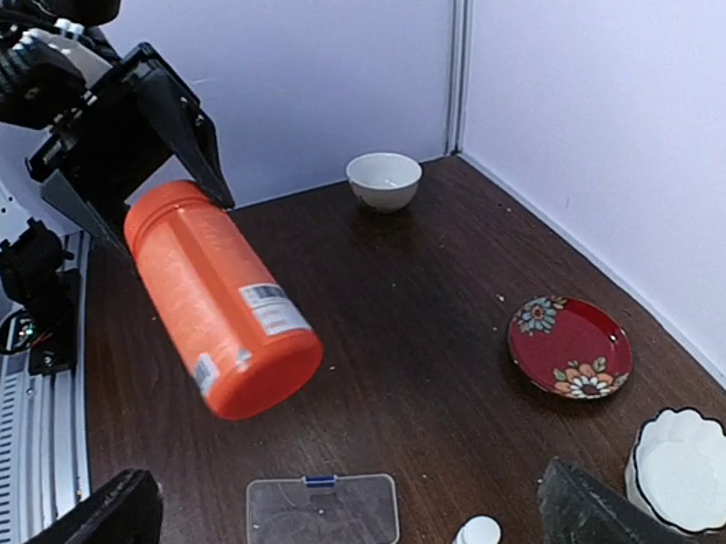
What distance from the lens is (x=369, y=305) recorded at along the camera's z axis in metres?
0.582

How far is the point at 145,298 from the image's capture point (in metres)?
0.587

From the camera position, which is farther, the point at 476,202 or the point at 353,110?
the point at 353,110

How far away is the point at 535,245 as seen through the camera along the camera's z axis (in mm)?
668

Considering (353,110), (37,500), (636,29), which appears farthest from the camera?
(353,110)

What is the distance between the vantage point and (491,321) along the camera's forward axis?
0.556 m

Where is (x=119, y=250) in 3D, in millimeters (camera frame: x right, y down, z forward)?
(-124, -10, 215)

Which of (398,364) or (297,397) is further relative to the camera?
(398,364)

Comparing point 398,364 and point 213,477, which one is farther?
point 398,364

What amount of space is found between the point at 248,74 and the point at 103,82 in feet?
1.696

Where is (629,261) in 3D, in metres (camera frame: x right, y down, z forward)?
(0.391, -0.012, 0.604)

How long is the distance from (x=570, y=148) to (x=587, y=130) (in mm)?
46

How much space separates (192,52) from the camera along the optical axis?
622 millimetres

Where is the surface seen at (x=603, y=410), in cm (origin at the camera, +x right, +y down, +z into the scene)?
(26.4, 15.4, 44.9)

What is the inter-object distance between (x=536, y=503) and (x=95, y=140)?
0.452 metres

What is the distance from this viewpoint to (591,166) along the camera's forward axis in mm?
625

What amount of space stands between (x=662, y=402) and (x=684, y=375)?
6.1 cm

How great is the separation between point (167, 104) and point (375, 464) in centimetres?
35.8

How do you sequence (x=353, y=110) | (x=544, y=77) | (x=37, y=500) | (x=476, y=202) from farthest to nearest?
1. (x=353, y=110)
2. (x=476, y=202)
3. (x=544, y=77)
4. (x=37, y=500)

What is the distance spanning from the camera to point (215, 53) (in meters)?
0.641

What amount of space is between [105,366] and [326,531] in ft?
1.075

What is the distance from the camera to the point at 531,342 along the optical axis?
1.705 ft

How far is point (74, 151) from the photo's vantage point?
0.691ft
